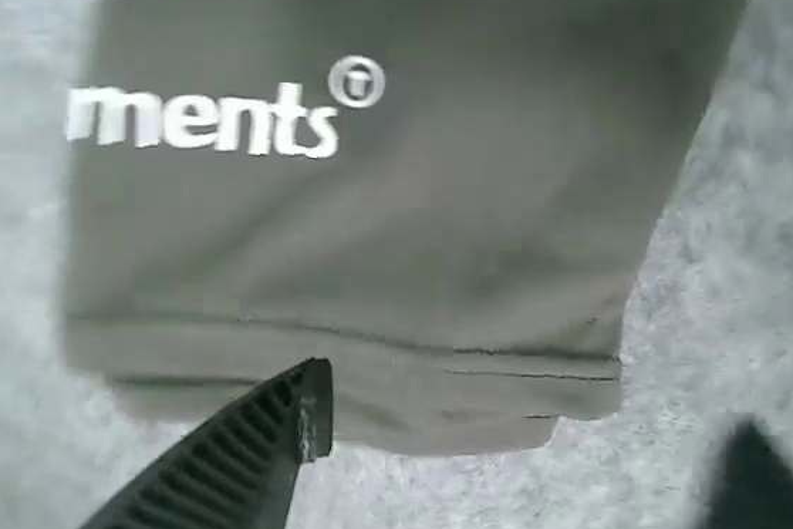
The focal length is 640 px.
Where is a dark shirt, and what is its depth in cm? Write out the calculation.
Location: (378, 204)
Edge pixels: (68, 194), (670, 194)
Apparent span = 670 - 68 = 602 px
Physical span ≈ 17.8 cm
Distance = focal length · physical span / apparent span = 640 · 17.8 / 602 = 18.9 cm
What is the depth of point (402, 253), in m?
0.195
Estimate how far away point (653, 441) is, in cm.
21.3
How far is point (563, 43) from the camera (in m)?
0.171
